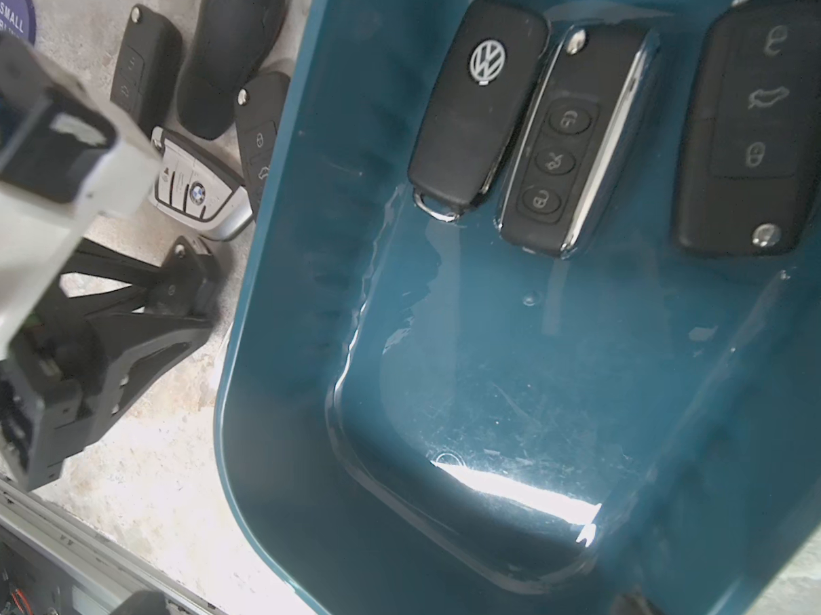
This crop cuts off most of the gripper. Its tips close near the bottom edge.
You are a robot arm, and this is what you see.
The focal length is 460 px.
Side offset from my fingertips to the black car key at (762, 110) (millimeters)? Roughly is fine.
104 mm right
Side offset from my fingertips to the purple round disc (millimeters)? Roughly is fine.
268 mm left
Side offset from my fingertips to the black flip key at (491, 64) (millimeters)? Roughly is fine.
36 mm right
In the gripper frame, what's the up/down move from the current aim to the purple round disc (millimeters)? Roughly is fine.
141 mm up
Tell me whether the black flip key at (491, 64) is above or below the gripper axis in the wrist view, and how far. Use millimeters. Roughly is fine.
100 mm up
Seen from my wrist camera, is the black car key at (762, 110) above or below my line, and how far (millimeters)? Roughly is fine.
87 mm up
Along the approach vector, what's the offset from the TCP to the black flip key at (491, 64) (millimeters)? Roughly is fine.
Roughly 121 mm
